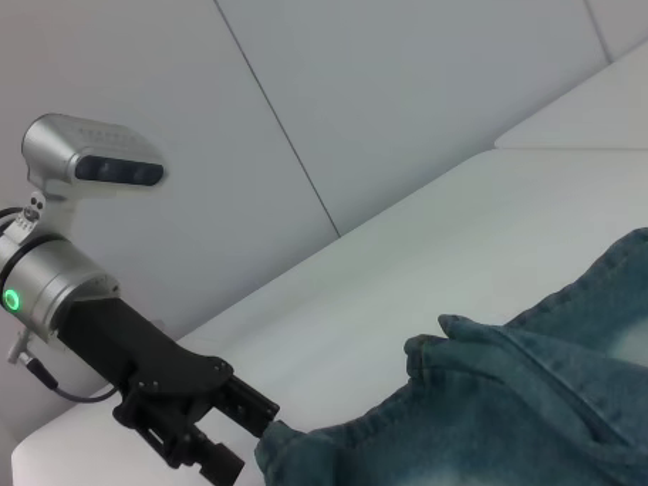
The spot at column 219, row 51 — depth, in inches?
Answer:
35.1 inches
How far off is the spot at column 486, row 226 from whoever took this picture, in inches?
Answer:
30.3 inches
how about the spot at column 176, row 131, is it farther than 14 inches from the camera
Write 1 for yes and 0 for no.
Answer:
1
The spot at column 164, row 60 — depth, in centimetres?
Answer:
87.4 centimetres
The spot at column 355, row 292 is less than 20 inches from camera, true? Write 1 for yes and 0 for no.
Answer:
0
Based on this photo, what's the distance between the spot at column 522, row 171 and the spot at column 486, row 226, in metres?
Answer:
0.117 metres
